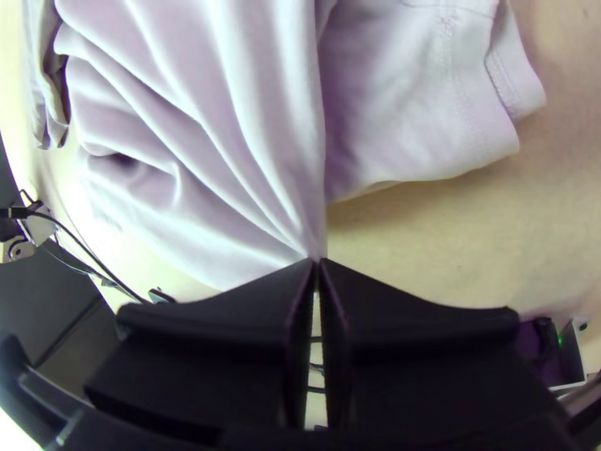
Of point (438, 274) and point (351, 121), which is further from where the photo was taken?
point (438, 274)

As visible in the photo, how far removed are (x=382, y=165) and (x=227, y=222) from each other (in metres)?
0.087

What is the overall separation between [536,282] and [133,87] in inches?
10.21

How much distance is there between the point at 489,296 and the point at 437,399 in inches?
5.78

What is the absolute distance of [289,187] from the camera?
0.363 feet

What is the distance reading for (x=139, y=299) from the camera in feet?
1.131

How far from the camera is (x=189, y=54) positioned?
0.109m

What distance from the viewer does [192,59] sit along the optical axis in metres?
0.110

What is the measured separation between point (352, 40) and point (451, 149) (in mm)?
55

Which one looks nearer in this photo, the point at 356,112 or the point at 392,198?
the point at 356,112

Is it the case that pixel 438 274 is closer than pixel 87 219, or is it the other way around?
pixel 438 274

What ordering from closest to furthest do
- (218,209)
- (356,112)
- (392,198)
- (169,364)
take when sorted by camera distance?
(169,364) < (356,112) < (392,198) < (218,209)

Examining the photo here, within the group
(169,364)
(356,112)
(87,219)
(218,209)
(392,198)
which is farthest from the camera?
(87,219)

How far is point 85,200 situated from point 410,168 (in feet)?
1.063

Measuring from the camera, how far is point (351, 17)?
84mm

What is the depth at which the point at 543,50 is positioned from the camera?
0.065 meters

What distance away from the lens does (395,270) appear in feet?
0.505

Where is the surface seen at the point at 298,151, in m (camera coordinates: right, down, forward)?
(-0.001, -0.028, 0.107)

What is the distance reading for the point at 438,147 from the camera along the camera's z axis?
9.3 cm

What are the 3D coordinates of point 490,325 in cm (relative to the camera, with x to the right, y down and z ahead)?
(2.9, 1.7, 3.6)

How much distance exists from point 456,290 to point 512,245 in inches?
1.70

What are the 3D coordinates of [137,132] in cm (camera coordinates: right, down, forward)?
(-10.2, -5.4, 15.0)

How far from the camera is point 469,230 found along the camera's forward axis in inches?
4.87
